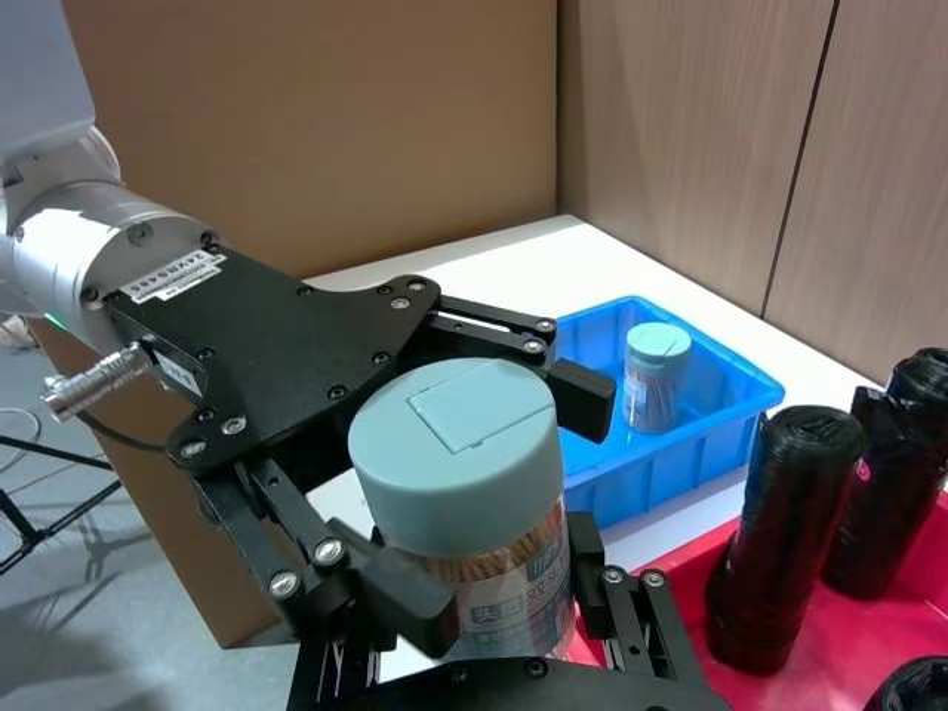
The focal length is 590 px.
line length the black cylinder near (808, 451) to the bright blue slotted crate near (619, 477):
15.4 centimeters
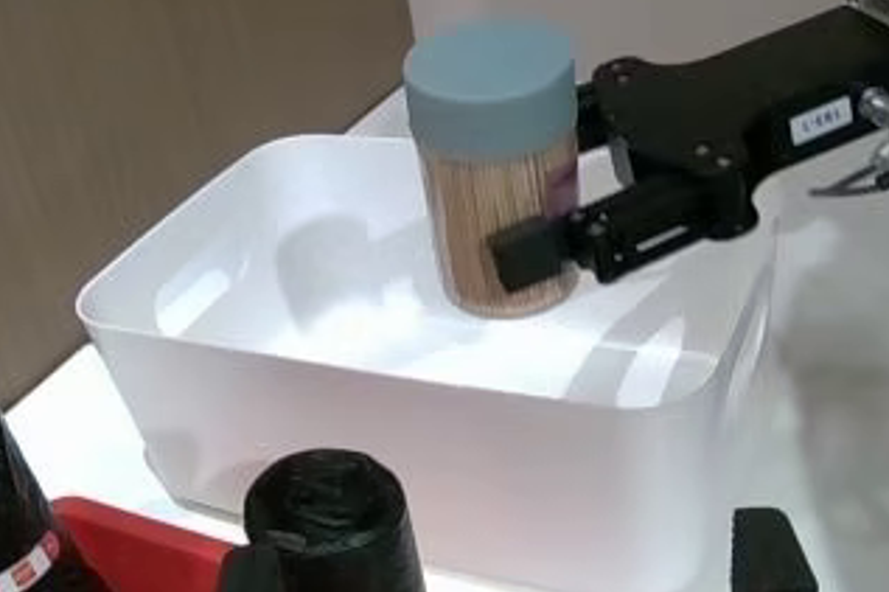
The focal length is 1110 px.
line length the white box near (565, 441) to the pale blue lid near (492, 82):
15.1 centimeters
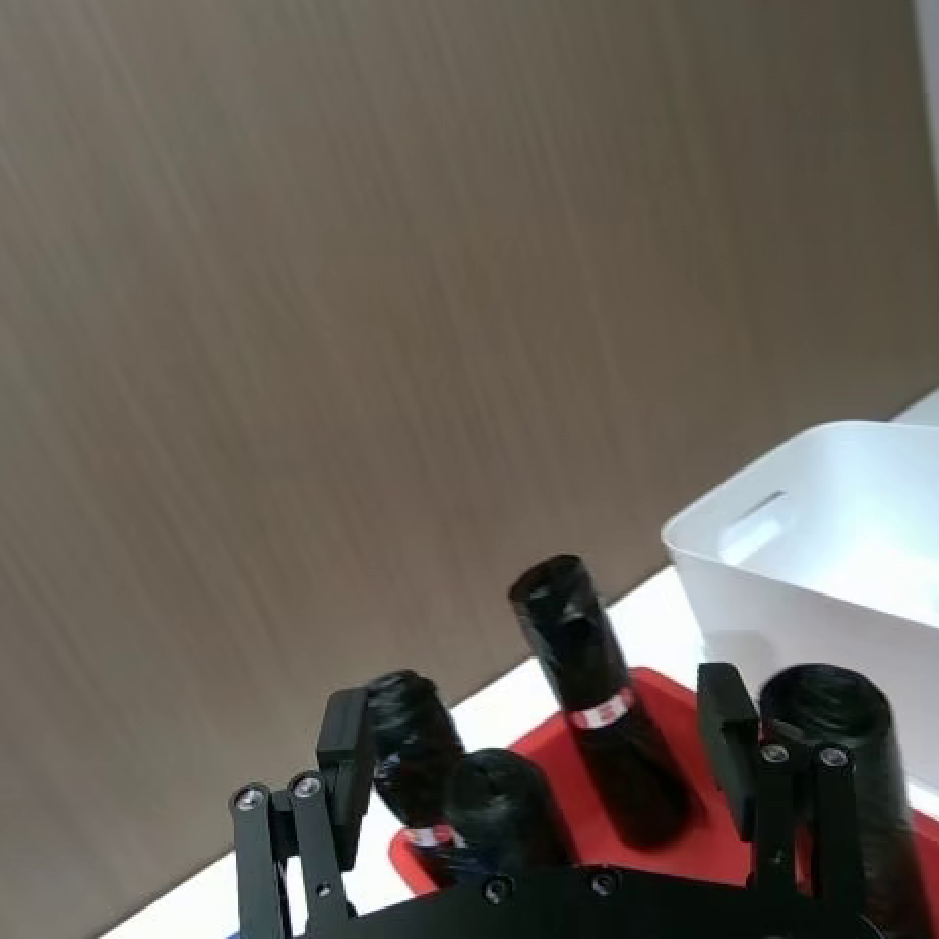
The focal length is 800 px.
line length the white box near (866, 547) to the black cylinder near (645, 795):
29.4 centimeters
